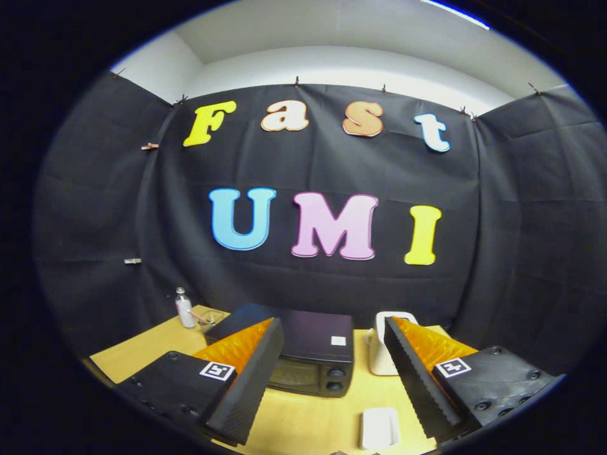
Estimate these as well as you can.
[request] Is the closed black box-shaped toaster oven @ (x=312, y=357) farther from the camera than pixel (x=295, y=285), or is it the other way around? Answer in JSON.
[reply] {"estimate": "pixel (x=295, y=285)"}
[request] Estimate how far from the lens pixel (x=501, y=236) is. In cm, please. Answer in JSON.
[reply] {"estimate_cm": 65.6}
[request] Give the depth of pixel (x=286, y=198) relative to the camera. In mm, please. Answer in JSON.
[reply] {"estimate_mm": 885}
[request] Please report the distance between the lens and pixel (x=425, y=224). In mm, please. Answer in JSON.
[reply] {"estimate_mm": 825}
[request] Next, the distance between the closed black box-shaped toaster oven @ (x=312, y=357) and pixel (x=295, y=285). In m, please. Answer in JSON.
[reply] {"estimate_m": 0.566}
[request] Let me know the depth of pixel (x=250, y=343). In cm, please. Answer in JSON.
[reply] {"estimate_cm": 10.0}
